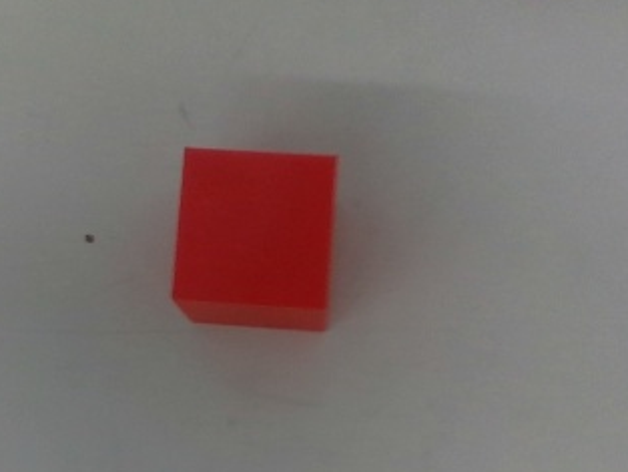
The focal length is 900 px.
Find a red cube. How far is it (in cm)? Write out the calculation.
Position in the image: (253, 240)
Edge pixels: (176, 234), (331, 244)
Size in pixels = √((331 − 176)² + (244 − 234)²) = 155 px
Physical size ≈ 4.7 cm
Distance from the camera = focal length × physical size ÷ size in pixels = 900 × 4.7 ÷ 155 = 27.3 cm
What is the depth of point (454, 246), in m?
0.32
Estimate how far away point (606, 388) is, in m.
0.30
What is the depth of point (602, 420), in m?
0.30
